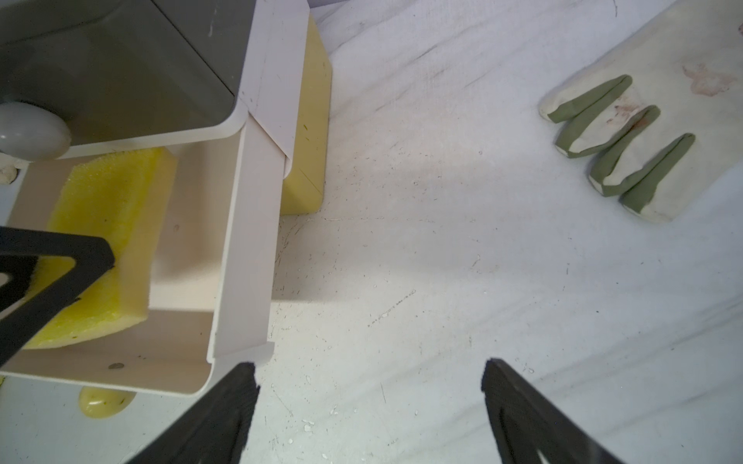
Prompt: Work out how much the end effector should move sideways and vertically to point at the glove @ (x=643, y=132). In millimeters, please. Leave out the unit. Positive means left and down.
Response: [-247, -54]

Prompt: Along the gripper's axis, how far is the glove @ (x=643, y=132) ahead of the jaws? In millimeters, please. Leave out the unit.
Response: 184

